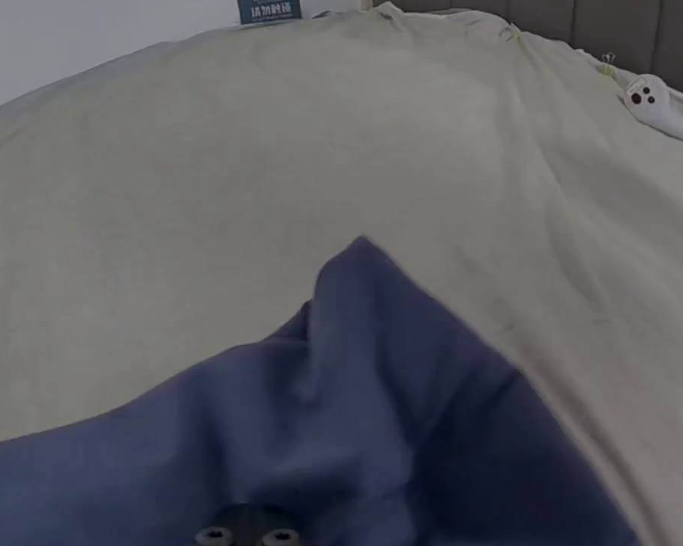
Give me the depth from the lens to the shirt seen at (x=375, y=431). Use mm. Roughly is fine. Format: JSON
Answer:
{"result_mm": 129}
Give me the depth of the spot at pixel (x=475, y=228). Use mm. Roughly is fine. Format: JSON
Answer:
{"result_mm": 264}
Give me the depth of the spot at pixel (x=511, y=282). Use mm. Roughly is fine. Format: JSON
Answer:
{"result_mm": 229}
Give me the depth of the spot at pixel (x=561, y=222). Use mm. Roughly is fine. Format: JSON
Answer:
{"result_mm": 275}
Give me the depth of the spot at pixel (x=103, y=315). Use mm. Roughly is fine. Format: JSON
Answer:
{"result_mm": 198}
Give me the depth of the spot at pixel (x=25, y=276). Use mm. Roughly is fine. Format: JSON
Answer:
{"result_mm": 219}
